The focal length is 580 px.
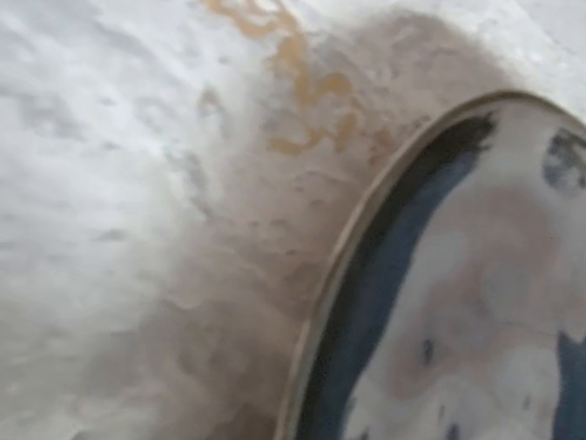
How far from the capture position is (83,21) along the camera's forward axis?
0.083 meters

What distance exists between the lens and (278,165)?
0.101 metres

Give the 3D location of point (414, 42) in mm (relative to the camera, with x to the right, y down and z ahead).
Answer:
(24, -32, 121)

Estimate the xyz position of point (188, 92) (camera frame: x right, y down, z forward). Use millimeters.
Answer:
(-15, -17, 92)

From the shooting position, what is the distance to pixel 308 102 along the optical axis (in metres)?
0.105

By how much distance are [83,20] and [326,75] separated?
0.041m

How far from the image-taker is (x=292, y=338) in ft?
0.331

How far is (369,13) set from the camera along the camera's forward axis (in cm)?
11.4

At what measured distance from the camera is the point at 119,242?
84 millimetres

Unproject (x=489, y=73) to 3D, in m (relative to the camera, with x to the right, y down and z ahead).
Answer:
(0.044, -0.030, 0.135)

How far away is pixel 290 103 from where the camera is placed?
0.103 m

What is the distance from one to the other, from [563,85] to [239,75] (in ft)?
0.317

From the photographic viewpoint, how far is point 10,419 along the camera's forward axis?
0.245 feet

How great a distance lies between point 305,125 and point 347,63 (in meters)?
0.015

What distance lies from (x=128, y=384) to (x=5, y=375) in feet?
0.053

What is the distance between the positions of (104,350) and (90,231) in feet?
0.051

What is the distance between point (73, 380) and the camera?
7.9 centimetres
